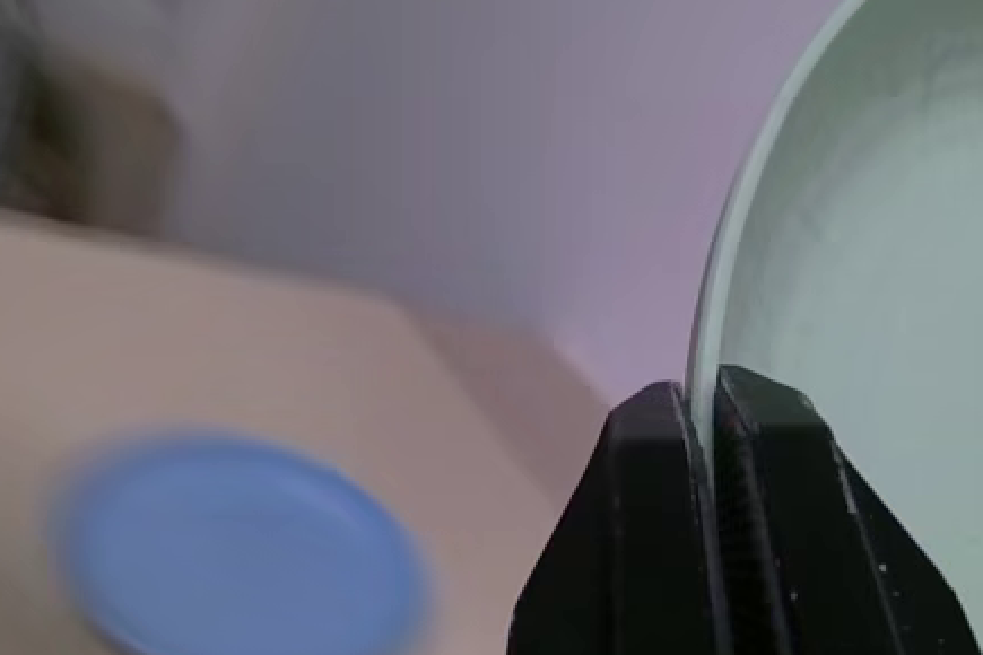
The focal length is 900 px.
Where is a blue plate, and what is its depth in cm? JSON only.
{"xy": [181, 525], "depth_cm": 49.4}
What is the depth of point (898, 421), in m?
0.126
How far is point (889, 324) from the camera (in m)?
0.127
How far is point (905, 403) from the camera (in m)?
0.126
